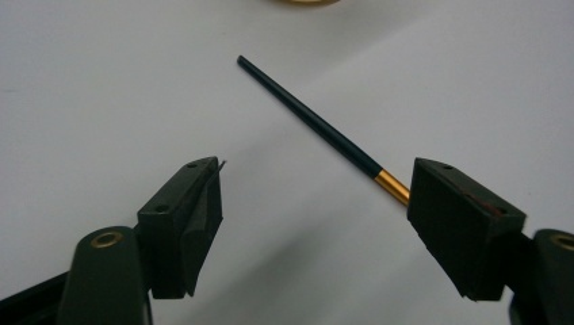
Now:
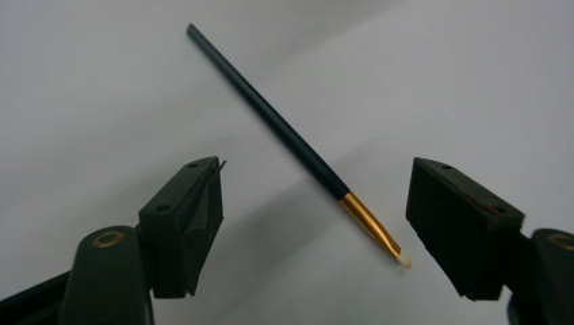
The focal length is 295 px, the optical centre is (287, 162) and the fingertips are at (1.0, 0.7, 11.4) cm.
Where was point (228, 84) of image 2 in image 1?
[274, 98]
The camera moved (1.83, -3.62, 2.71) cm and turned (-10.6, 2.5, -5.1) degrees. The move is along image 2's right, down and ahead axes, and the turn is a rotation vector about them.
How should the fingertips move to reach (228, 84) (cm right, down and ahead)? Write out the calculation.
Match in image 1: (274, 98)
Lens distortion: small
Corrected for the turn = (274, 98) rotated by (10.6, -2.5, 5.1) degrees = (269, 36)
Parallax in y = 36 − 84 = -48 px
Pixels from centre = 36 − 162 = -126 px
Depth = (focal length × move down − pixels from centre × move ahead) / parallax = (295 × (-3.62) − (-126) × 2.71) / (-48) = (-1067.9 − (-341.46)) / (-48) = -726.44 / (-48) = 15.1 cm
Right of the camera = (x − centre x) × depth / focal length = (228 − 287) × 15.1 / 295 = -3.0 cm
Down from the camera = (y − centre y) × depth / focal length = (84 − 162) × 15.1 / 295 = -4.0 cm
From the fingertips = (right, down, depth) − fingertips = (-3.0, -4.0, 15.1) − (1.0, 0.7, 11.4) = (-4.0, -4.7, 3.7) cm
Between the fingers? no
